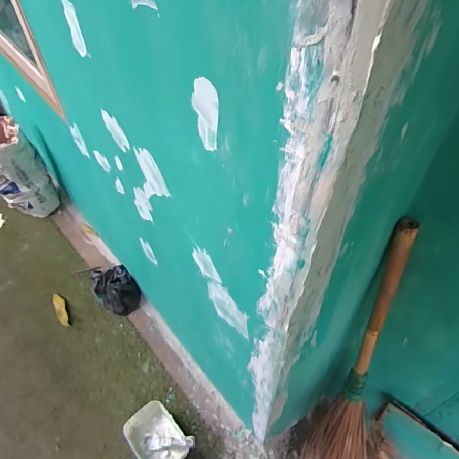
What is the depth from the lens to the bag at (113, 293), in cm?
158.9
